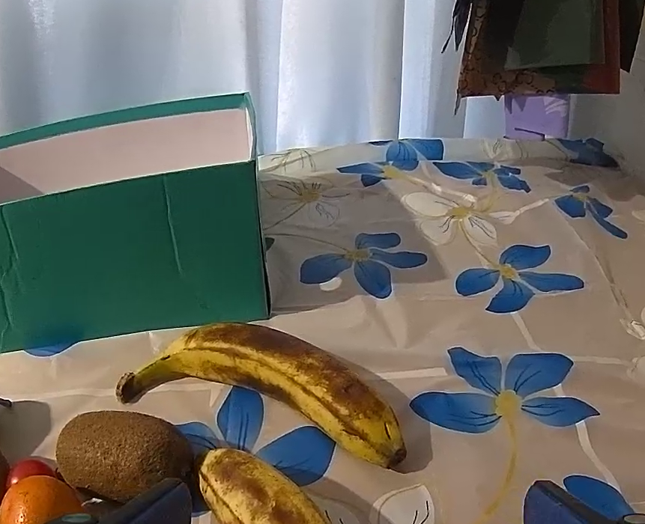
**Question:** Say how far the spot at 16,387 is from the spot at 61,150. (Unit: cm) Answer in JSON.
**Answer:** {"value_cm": 26}

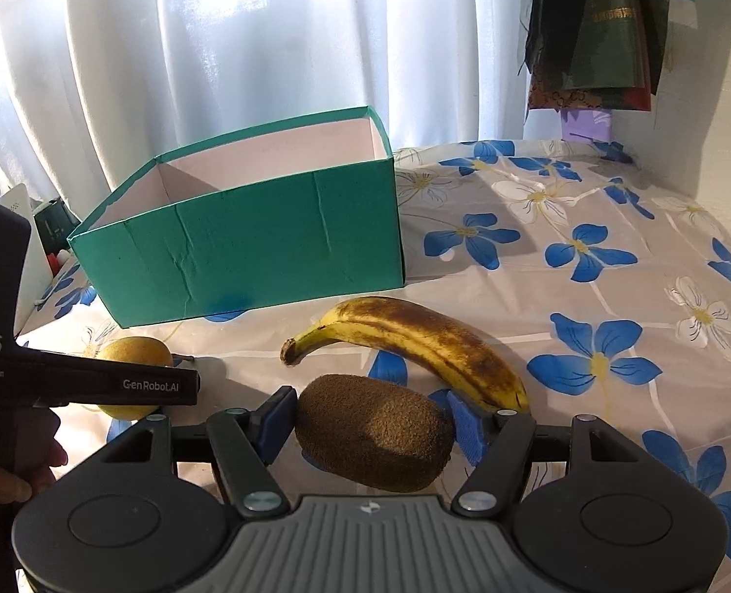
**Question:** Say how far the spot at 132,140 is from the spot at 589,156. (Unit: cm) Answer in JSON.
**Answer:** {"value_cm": 75}

